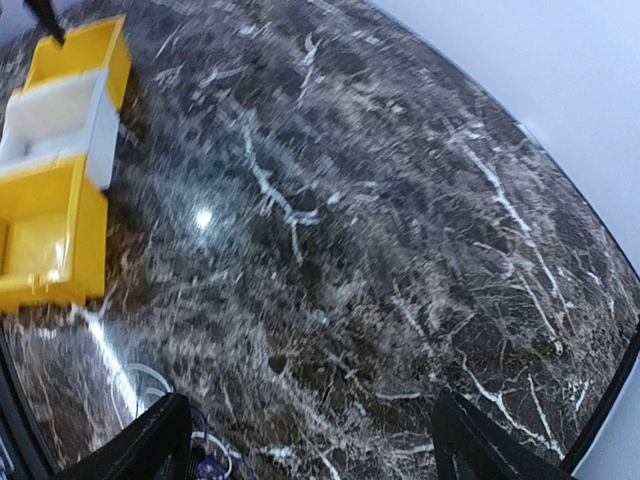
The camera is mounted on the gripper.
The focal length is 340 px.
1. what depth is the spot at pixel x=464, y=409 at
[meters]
0.079 meters.
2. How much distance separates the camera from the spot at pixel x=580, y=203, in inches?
15.2 inches.
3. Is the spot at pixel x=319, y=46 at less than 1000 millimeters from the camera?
Yes.
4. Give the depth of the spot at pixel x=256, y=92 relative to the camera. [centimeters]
39.7 centimeters.
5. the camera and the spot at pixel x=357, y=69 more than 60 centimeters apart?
No.
